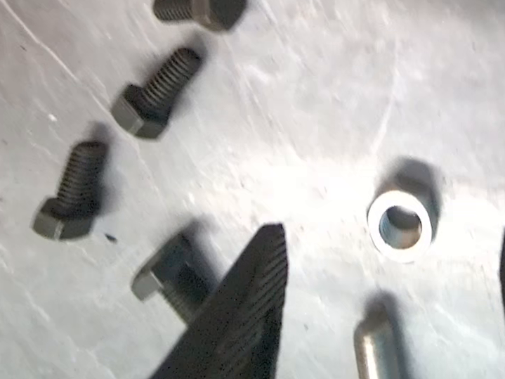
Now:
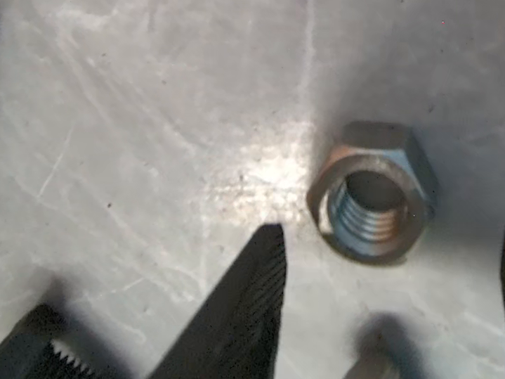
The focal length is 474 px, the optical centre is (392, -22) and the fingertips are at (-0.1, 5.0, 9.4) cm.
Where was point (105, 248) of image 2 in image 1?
[231, 209]
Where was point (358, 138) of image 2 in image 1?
[400, 186]
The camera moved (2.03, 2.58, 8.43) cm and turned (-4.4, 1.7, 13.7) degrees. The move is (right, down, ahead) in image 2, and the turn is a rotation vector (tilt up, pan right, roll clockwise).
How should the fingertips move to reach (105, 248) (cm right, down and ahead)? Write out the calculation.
Same point in image 1: (231, 209)
Lens distortion: small
Corrected for the turn = (231, 209) rotated by (4.4, -1.7, -13.7) degrees = (275, 199)
Shift in x = 275 − 105 = 170 px
Pixels from centre = 275 − 392 = -117 px
Depth = (focal length × move right − pixels from centre × move ahead) ÷ shift = (474 × 2.03 − (-117) × 8.43) ÷ 170 = (962.22 − (-986.31)) ÷ 170 = 1948.53 ÷ 170 = 11.5 cm
Right of the camera ≈ -7.0 cm
Down from the camera ≈ 6.1 cm
Offset = (right, down, depth) − fingertips = (-7.0, 6.1, 11.5) − (-0.1, 5.0, 9.4) = (-6.9, 1.1, 2.1) cm
Between the fingers? no
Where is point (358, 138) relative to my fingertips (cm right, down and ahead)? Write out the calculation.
Same point in image 1: (400, 186)
Lens distortion: small, but non-square pixels can throw off triangulation
Depth ≈ 9.8 cm
Right of the camera ≈ -0.7 cm
Down from the camera ≈ 3.1 cm
Offset = (right, down, depth) − fingertips = (-0.7, 3.1, 9.8) − (-0.1, 5.0, 9.4) = (-0.6, -1.9, 0.4) cm
Between the fingers? maybe
